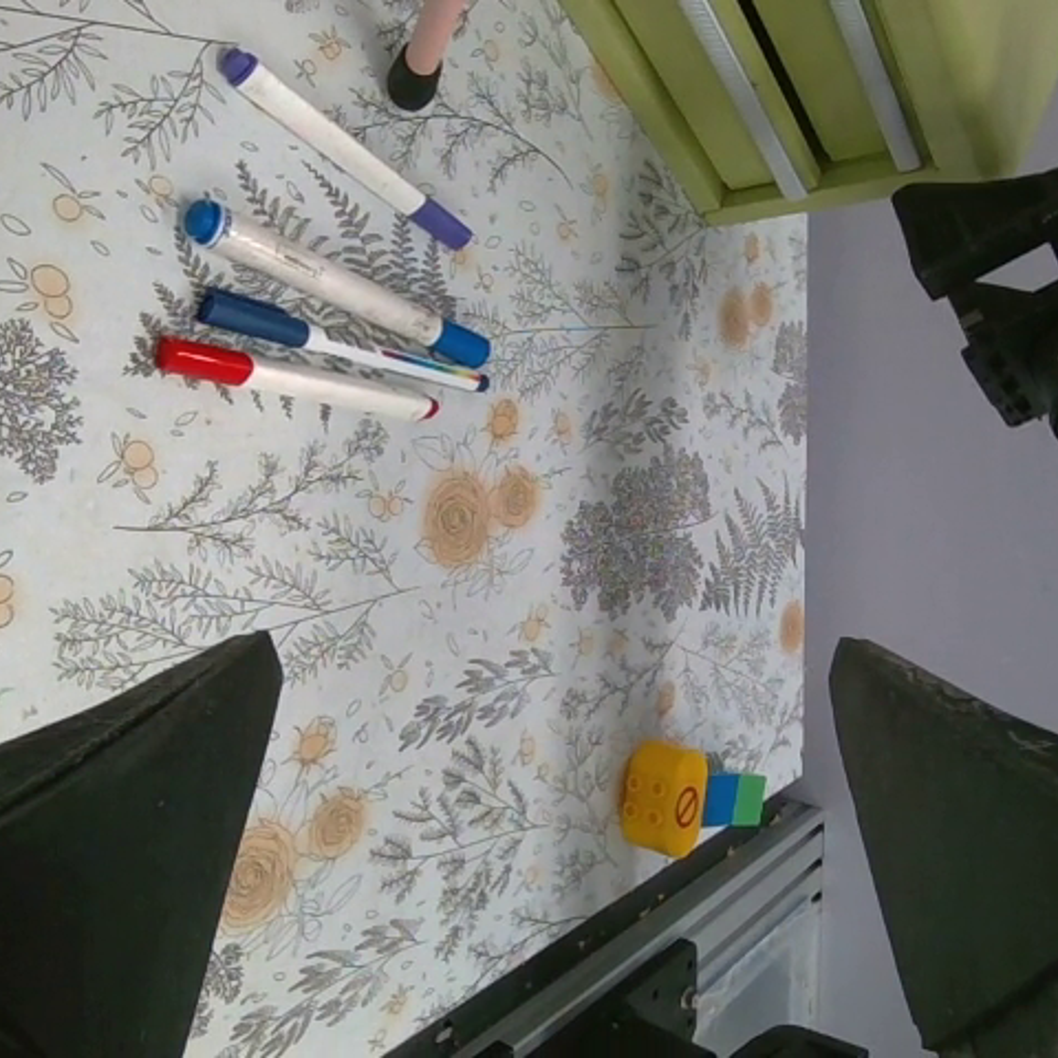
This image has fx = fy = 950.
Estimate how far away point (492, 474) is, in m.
0.453
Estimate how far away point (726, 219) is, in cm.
58.7
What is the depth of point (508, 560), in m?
0.466
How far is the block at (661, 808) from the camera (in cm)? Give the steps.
Physical size ≈ 5.9 cm
Endpoints: (654, 848), (673, 746)
Size in pixels = √((673 - 654)² + (848 - 746)²) = 104 px
Depth = focal length · physical size / size in pixels = 950 · 5.9 / 104 = 53.9 cm
